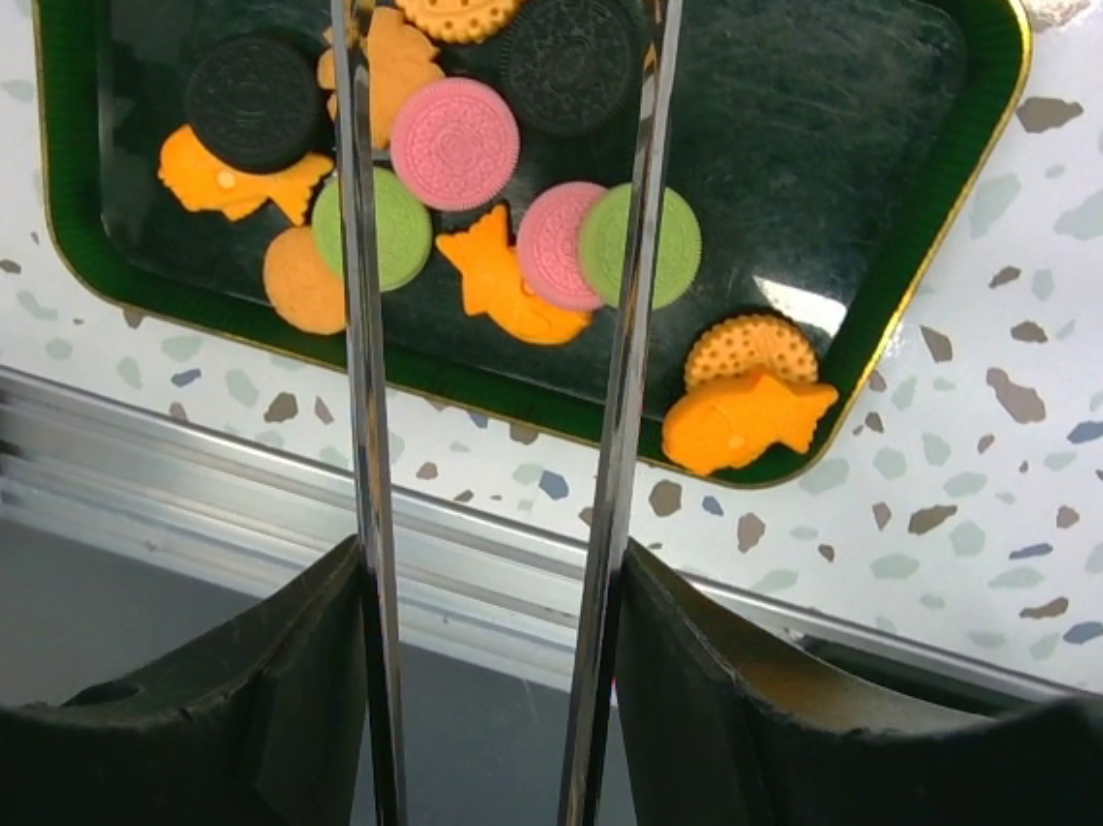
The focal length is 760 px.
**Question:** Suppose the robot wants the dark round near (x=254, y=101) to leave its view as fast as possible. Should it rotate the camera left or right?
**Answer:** Right.

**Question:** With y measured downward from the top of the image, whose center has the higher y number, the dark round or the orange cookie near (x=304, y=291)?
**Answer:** The orange cookie.

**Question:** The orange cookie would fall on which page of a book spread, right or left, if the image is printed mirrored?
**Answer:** Right.

